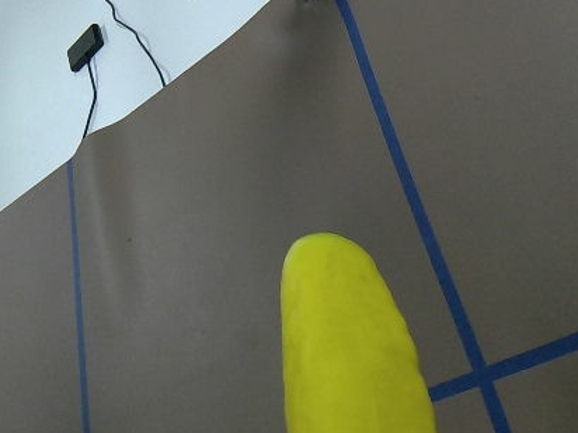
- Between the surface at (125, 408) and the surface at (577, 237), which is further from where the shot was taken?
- The surface at (125, 408).
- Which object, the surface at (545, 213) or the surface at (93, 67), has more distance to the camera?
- The surface at (93, 67).
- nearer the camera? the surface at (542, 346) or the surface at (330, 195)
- The surface at (542, 346).
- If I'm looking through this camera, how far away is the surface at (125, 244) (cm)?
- 68.1 centimetres.
